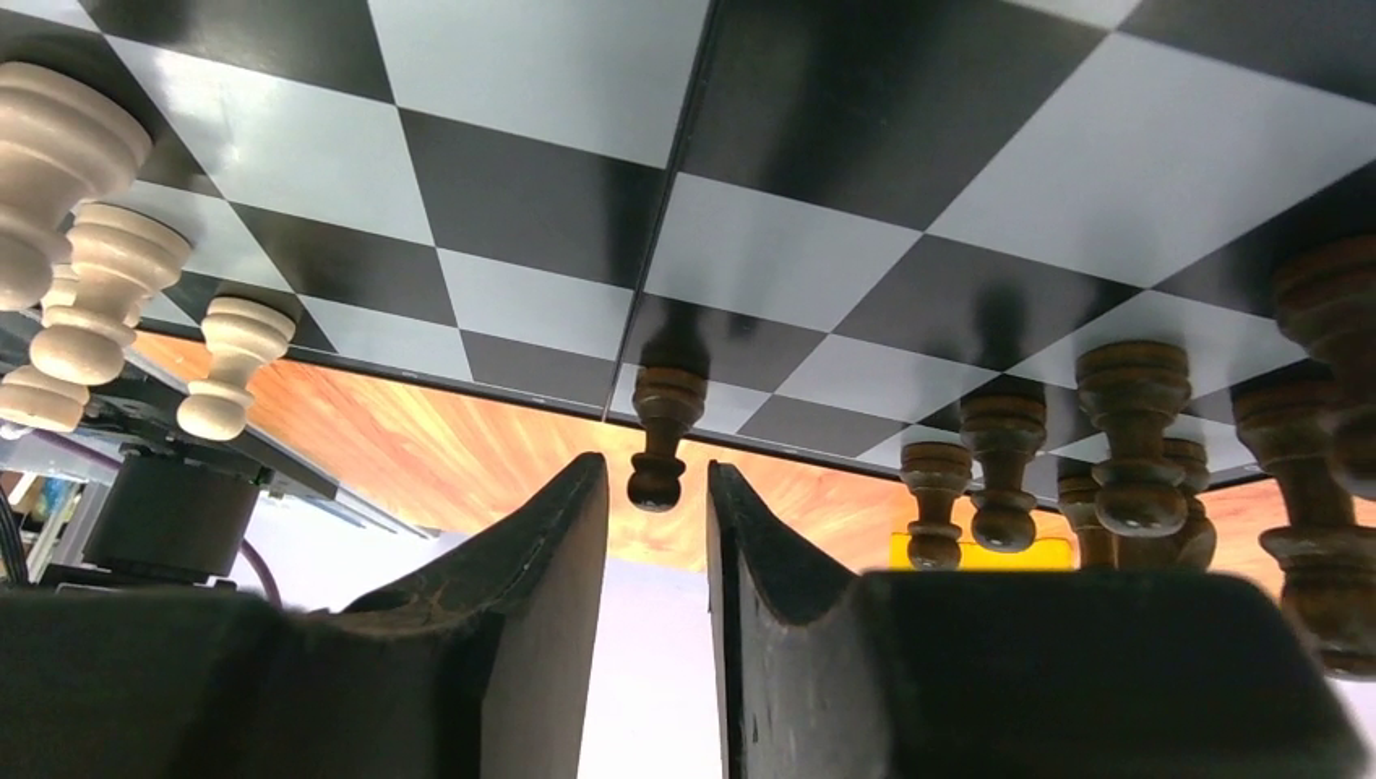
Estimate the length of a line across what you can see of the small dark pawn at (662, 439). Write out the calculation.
Physical span ≈ 2.8 cm
Edges: (653, 509), (673, 368)
Span in pixels = √((673 − 653)² + (509 − 368)²) = 142 px
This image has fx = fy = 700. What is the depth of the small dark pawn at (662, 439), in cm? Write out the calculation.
Distance from the camera = focal length × physical span ÷ span in pixels = 700 × 2.8 ÷ 142 = 13.8 cm
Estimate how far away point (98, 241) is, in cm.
11.0
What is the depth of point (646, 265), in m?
0.105
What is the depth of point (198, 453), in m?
0.339
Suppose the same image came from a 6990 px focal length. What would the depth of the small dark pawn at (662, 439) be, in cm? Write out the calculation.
Distance from the camera = focal length × physical span ÷ span in pixels = 6990 × 2.8 ÷ 142 = 137.8 cm
